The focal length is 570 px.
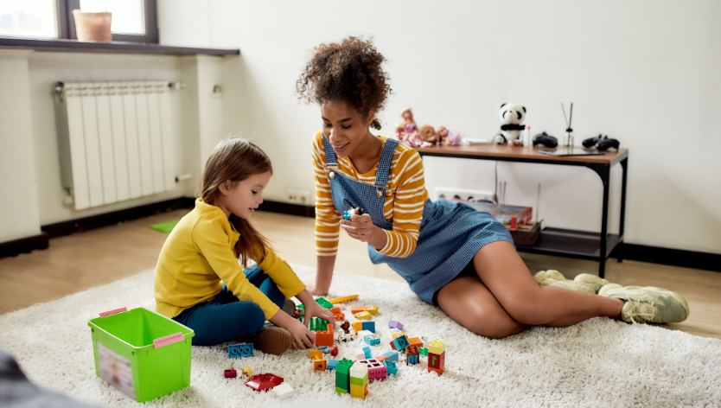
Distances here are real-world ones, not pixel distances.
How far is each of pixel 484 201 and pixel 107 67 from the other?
194 centimetres

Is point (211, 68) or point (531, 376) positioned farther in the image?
point (211, 68)

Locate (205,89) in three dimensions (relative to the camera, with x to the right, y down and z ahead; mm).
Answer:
(-872, -644, 3201)

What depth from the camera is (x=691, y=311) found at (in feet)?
6.08

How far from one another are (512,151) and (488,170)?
1.49ft

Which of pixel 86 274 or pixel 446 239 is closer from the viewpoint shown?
pixel 446 239

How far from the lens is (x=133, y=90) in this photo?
2.89 metres

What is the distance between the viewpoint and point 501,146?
2.40 metres

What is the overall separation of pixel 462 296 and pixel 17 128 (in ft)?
6.27

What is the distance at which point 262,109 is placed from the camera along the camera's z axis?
3215 mm

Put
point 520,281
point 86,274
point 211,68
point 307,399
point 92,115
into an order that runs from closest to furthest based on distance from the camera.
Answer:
point 307,399, point 520,281, point 86,274, point 92,115, point 211,68

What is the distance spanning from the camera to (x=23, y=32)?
103 inches

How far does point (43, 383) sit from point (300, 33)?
7.14ft

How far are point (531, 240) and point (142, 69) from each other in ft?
7.05

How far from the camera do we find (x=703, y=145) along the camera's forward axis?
2.21 m

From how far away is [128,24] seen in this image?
317 centimetres

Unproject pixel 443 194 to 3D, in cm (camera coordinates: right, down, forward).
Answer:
(40, -5, 275)

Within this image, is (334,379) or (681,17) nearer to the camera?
(334,379)

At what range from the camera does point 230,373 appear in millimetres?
1338

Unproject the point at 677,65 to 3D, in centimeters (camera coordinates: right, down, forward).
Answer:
(123, -54, 221)

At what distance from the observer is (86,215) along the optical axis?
279 centimetres

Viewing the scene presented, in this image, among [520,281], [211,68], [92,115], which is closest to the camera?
[520,281]

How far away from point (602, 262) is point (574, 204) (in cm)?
48
